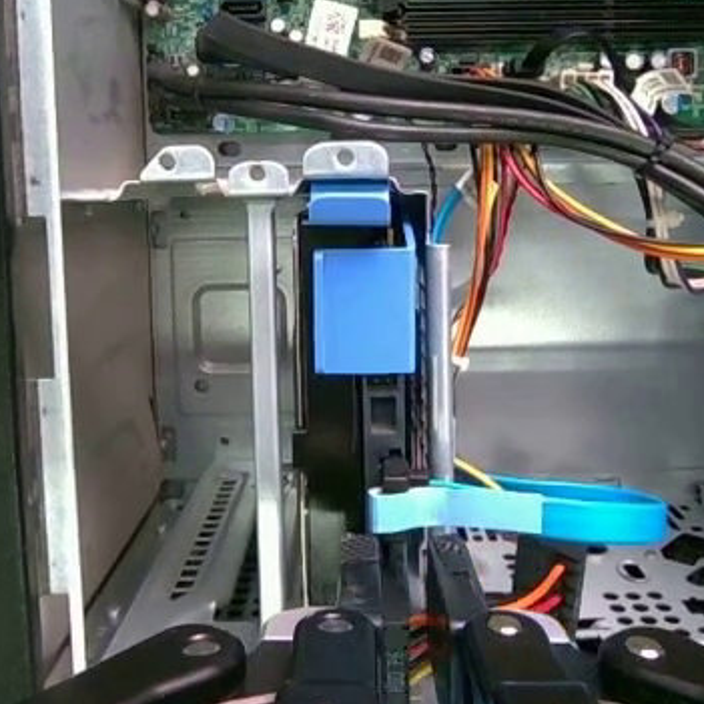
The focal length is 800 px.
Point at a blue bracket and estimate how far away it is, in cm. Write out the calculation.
Pixel: (532, 506)
Edge pixels: (368, 501), (666, 516)
Size in the image = sqrt((666 - 368)**2 + (516 - 501)**2) = 298 px
Physical size ~ 6.4 cm
Distance = focal length * physical size / size in the image = 800 * 6.4 / 298 = 17.2 cm
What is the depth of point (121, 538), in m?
0.249
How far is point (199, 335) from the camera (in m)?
0.323
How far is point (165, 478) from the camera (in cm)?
32.1
